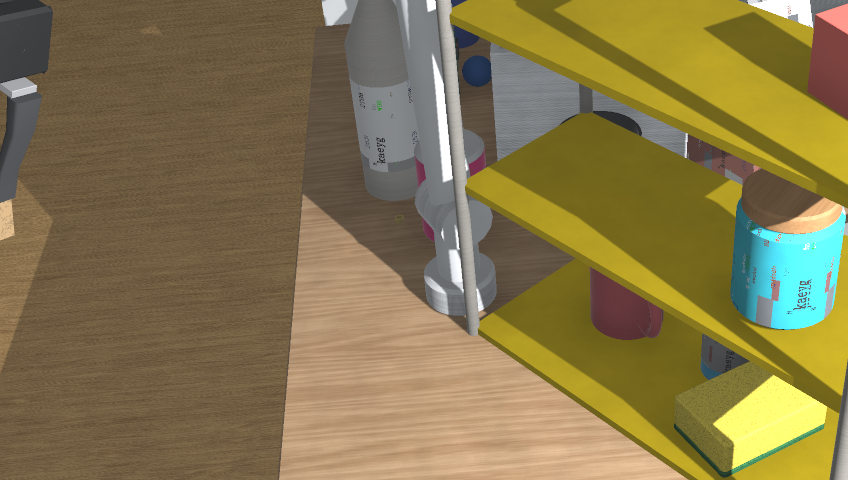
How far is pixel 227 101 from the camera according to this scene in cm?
321.2

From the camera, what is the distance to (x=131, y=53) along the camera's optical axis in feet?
11.368

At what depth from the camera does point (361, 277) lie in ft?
4.374

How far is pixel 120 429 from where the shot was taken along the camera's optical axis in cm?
231.4

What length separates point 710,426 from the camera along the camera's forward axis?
3.464ft

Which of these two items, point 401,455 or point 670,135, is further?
point 670,135

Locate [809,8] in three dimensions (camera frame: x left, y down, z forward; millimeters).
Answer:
(-404, -243, 1321)

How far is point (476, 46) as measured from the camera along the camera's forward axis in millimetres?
1702

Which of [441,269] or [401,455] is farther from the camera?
[441,269]

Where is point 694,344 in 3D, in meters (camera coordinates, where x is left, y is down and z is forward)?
(-0.256, 0.099, 1.194)

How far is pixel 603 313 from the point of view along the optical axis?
1201 mm

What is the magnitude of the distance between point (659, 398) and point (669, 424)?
0.108 ft

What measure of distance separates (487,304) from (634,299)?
0.162 metres

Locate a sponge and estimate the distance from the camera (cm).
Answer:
(745, 417), 106.0 cm

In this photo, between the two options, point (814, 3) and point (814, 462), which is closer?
point (814, 462)

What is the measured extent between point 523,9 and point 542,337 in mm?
345

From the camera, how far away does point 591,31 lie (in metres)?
0.985

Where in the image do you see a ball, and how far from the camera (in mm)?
[477, 71], 1591 mm

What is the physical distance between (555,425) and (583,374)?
0.208 feet
